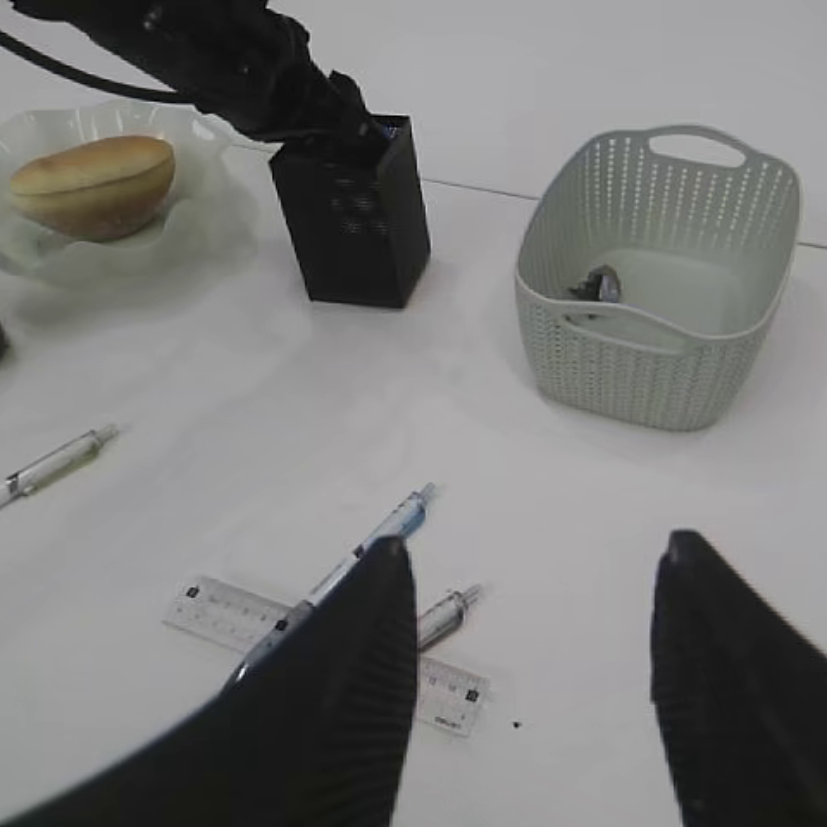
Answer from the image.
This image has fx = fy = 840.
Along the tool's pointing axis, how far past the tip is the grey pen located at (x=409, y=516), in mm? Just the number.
294
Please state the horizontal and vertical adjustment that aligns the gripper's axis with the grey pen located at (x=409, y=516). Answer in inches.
left 2.4, down 7.3
